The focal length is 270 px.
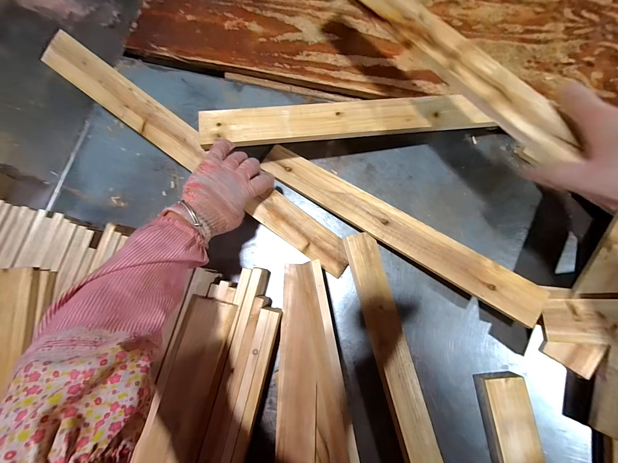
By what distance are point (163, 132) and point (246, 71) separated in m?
0.229

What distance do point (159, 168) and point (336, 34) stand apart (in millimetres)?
445

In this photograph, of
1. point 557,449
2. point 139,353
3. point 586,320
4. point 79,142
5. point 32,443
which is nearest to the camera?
point 32,443

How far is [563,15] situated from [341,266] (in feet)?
2.187

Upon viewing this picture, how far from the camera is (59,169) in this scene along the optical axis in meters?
0.513

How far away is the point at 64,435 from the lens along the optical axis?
0.583 feet

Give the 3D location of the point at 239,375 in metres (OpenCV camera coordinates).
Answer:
(-0.103, 0.213, 0.392)

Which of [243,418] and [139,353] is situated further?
[243,418]

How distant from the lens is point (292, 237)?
0.449m

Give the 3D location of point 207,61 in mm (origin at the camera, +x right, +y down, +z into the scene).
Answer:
(-208, -346, 540)

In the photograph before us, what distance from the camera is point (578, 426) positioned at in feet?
1.285

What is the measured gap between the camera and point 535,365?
1.380 ft

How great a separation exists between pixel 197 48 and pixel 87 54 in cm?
20.5

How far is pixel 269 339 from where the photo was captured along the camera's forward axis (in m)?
0.402

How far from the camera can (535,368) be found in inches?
16.54

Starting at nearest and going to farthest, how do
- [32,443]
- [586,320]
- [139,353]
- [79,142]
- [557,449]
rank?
[32,443] → [139,353] → [586,320] → [557,449] → [79,142]

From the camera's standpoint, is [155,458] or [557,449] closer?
[155,458]

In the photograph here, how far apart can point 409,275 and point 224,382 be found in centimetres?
34.0

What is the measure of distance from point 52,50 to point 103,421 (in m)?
0.514

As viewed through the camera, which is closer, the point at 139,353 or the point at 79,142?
the point at 139,353

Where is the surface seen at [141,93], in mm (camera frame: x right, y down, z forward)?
(-262, -218, 416)

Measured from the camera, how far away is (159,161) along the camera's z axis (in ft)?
1.705

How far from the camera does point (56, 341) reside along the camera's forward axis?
0.700 ft
